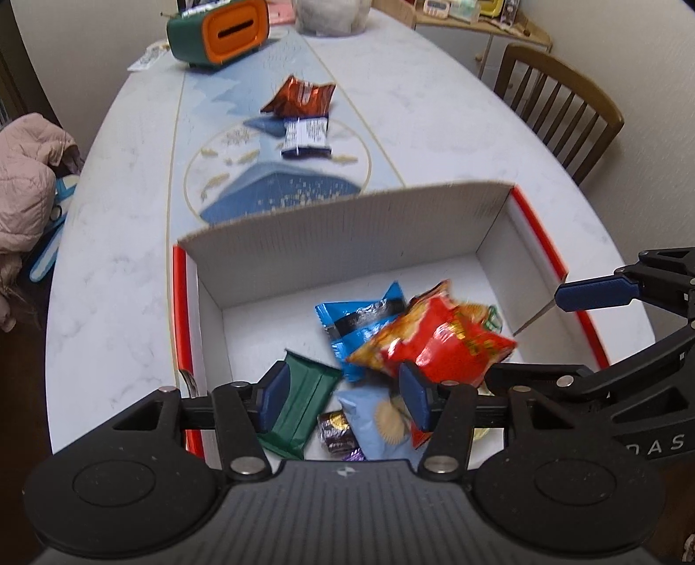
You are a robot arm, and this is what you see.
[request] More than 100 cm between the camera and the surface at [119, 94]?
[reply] no
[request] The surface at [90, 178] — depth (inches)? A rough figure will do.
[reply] 16 in or so.
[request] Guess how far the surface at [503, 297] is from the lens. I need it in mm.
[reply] I'd say 307 mm.
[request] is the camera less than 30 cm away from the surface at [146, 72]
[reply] no
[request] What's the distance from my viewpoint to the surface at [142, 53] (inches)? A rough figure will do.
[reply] It's roughly 30 in from the lens.
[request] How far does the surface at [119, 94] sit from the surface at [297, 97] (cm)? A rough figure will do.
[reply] Best guess: 51 cm.
